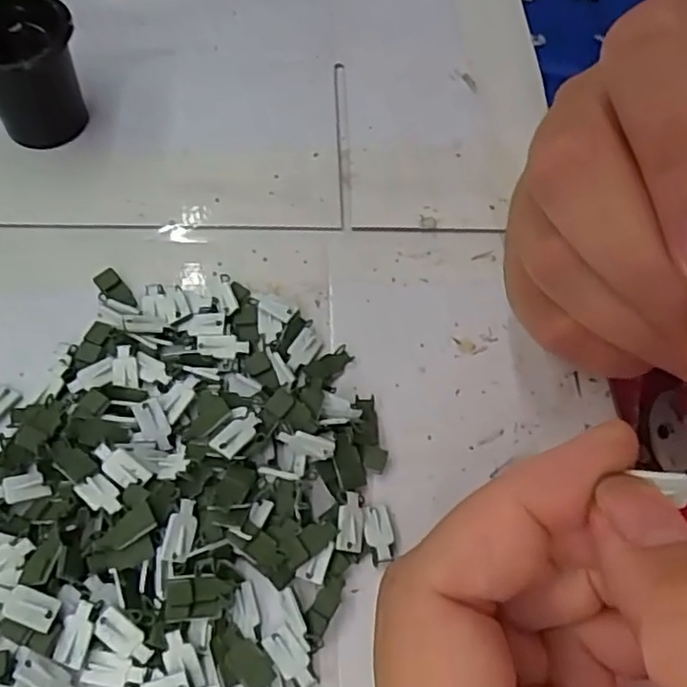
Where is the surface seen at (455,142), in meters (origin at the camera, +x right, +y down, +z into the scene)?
(0.039, -0.070, 0.231)

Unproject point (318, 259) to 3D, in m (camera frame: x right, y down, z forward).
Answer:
(-0.008, -0.026, 0.204)

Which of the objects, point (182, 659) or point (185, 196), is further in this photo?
point (185, 196)

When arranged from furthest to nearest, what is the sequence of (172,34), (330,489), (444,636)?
(172,34), (330,489), (444,636)

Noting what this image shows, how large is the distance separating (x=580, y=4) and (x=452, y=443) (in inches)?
30.55

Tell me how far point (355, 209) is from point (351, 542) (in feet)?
0.353

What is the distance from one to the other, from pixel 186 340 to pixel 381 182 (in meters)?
0.086

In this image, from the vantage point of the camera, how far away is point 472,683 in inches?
3.77

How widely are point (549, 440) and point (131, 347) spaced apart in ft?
0.383

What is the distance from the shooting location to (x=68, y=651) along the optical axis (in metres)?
0.139

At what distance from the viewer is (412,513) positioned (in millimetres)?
165

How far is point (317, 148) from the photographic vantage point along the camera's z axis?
8.91 inches

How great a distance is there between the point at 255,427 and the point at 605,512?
8.5 centimetres

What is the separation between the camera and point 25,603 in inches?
5.36

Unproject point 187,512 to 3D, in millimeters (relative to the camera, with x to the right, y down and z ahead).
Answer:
(-36, 39, 149)

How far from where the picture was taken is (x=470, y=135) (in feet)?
0.762

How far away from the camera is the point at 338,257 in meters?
0.204

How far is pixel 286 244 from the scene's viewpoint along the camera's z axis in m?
0.206

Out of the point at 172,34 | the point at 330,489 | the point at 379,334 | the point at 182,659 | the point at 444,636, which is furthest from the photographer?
the point at 172,34

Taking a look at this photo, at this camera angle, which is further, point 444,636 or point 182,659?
point 182,659

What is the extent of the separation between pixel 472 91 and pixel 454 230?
6.6 cm

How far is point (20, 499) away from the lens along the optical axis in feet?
0.512

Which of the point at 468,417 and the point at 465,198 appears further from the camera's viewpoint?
the point at 465,198
